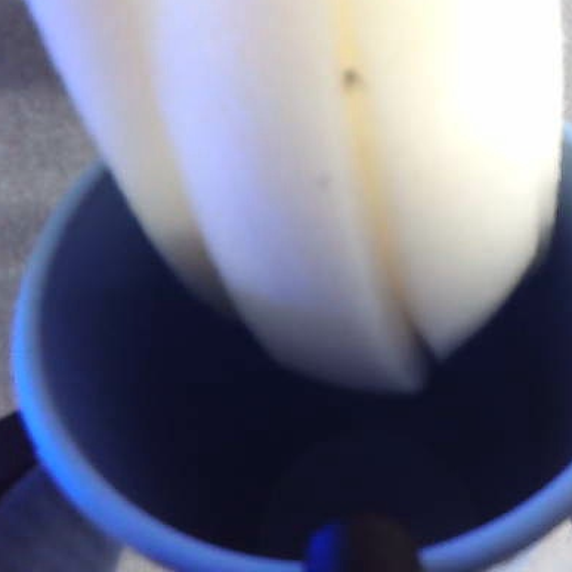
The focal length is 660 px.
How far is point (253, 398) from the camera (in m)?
0.135
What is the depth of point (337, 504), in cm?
15.0
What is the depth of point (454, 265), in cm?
8.1
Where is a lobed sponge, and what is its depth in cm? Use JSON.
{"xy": [312, 114], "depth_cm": 6.5}
